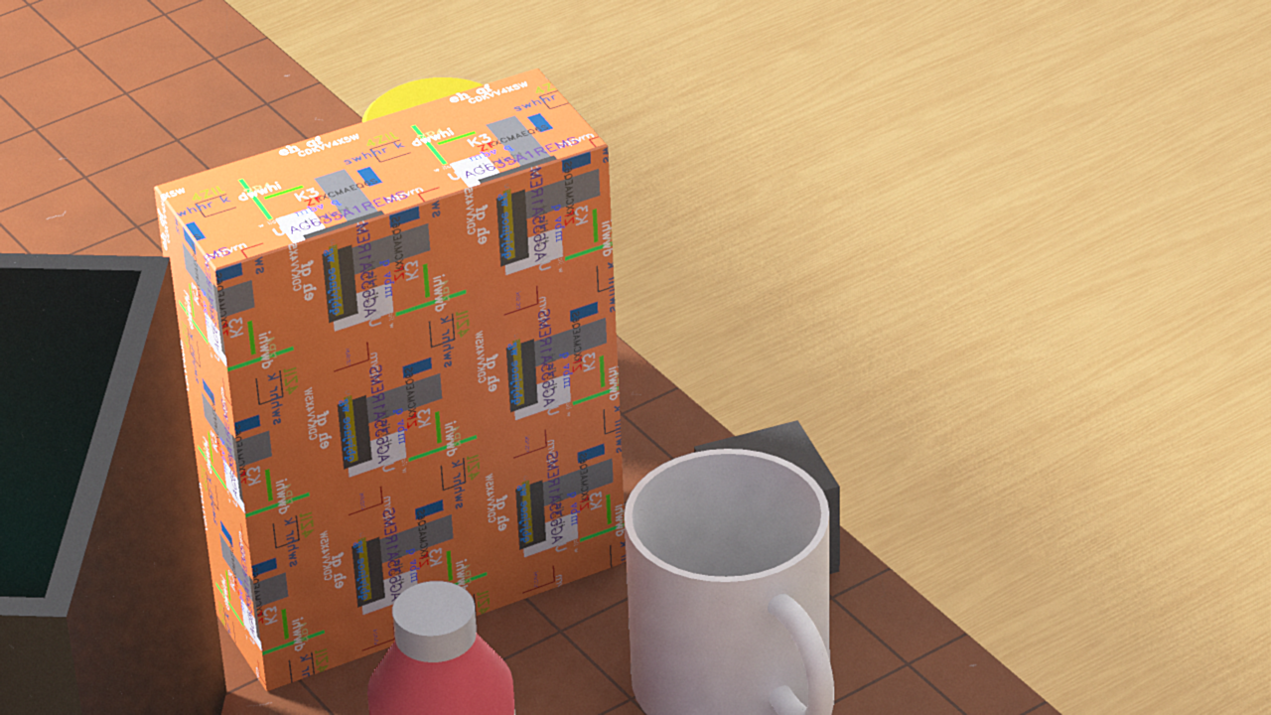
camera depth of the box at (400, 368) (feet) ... 5.0
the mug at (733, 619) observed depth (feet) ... 5.0
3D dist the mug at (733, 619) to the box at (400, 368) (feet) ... 0.5
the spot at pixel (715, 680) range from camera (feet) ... 5.0
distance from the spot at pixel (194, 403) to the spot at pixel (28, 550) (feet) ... 0.3
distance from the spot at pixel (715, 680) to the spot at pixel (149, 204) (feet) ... 1.5
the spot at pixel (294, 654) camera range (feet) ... 5.2
